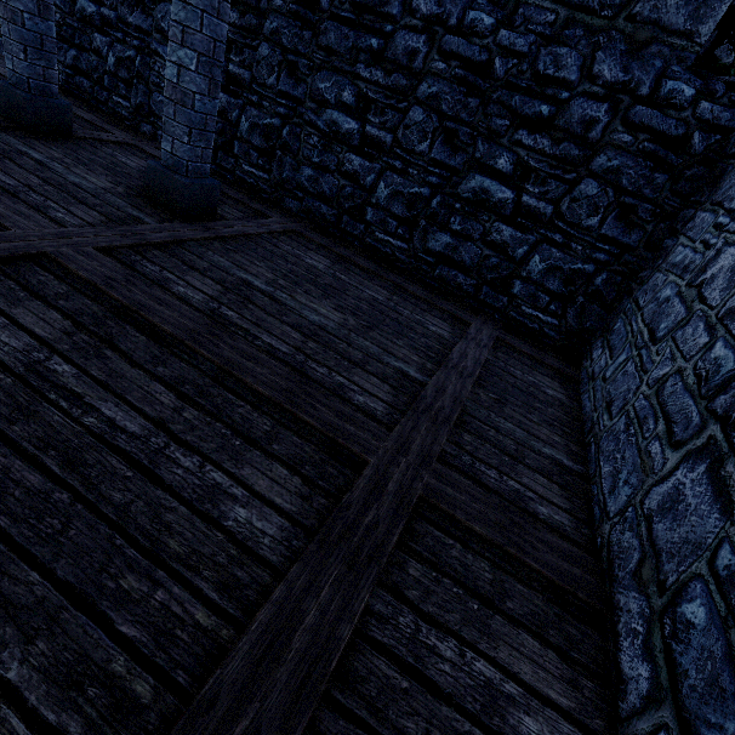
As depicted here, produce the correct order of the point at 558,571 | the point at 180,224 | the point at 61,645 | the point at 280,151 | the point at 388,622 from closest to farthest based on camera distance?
the point at 61,645 < the point at 388,622 < the point at 558,571 < the point at 180,224 < the point at 280,151

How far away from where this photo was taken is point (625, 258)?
4.44 m

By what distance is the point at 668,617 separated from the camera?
5.05ft

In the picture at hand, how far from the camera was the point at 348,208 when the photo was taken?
5.49 metres

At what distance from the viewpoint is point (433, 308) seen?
470 centimetres

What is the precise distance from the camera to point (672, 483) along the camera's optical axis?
6.47ft

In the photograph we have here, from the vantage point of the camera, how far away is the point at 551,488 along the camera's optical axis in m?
2.58

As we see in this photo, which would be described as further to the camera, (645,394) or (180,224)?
(180,224)

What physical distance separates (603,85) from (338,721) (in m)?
5.67

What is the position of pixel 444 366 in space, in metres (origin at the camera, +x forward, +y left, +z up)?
(3.43, -0.68, 0.01)

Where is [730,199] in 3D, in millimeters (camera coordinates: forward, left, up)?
(3300, -3086, 1427)

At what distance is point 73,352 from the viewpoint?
2.08m

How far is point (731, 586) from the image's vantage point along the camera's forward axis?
53.9 inches

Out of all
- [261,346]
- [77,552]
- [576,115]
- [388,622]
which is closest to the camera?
[77,552]

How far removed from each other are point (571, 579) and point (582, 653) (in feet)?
1.12

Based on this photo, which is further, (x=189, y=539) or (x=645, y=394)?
(x=645, y=394)

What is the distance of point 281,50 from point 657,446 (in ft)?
20.6

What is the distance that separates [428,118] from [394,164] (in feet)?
2.10

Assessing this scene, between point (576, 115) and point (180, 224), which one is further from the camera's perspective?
point (576, 115)

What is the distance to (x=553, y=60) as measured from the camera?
4.26m

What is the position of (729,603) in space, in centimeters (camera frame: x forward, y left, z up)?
(134, -127, -83)

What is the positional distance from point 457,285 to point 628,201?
204 centimetres

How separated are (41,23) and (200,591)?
249 inches
